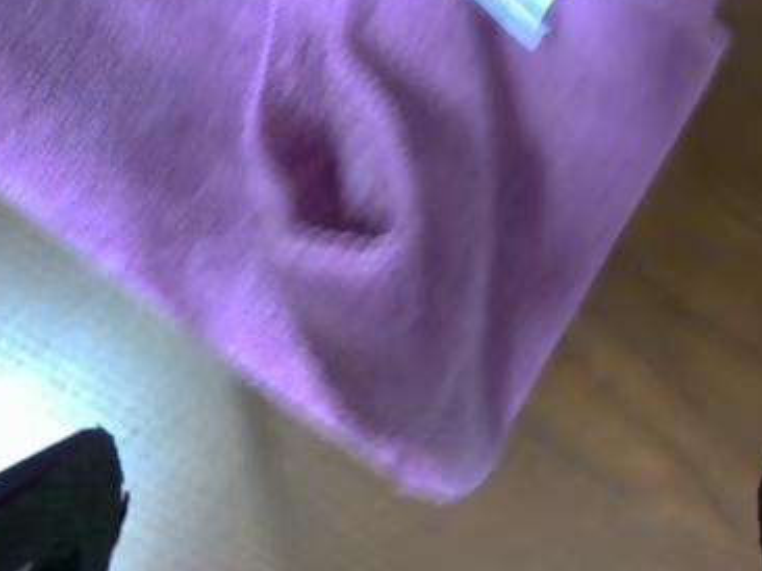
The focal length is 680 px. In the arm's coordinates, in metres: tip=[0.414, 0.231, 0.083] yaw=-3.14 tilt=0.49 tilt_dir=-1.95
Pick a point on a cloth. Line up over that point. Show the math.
Cloth: pixel (188, 48)
Going straight down, the gripper lands at: (371, 380)
Gap right in the image ≈ -0.047 m
Gap up in the image ≈ 0.084 m
Image right, in the arm's axes = (cos(yaw), sin(yaw)) = (cos(-3.14), sin(-3.14)) = (-1.000, -0.002)
Image up, in the arm's axes = (-sin(yaw), cos(yaw)) = (0.002, -1.000)
Move = gap right × image right + gap up × image up = -0.047 × (-1.000, -0.002) + 0.084 × (0.002, -1.000) = (0.047, -0.084) m
Goal = tip + move = (0.414, 0.231) + (0.047, -0.084) = (0.461, 0.147) m
Distance to move = √(0.047² + (-0.084)²) = 0.096 m
Lined up to begin with (within 0.02 m)? 0.096 ≥ 0.02, so no
